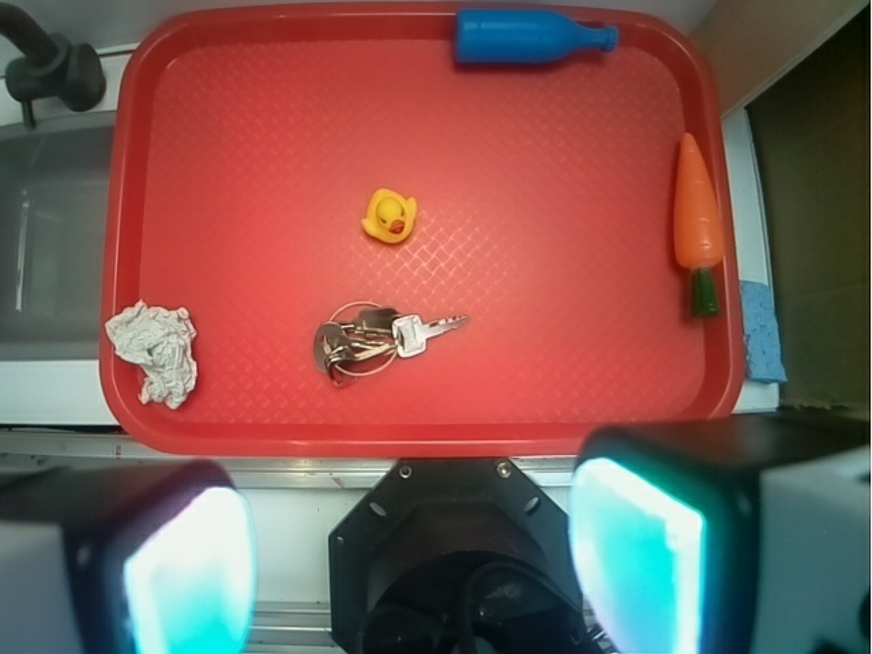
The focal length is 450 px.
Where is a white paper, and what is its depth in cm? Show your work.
Location: (156, 352)
Endpoints: (136, 304), (187, 397)
Size in the image = √((187 − 136)² + (397 − 304)²) = 106 px
Real size ≈ 6.5 cm
Depth = focal length × real size ÷ size in the image = 450 × 6.5 ÷ 106 = 27.6 cm
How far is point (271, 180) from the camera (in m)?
0.297
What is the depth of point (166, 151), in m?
0.298
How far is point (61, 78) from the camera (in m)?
0.280
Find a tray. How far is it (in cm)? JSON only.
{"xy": [547, 273], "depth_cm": 29.3}
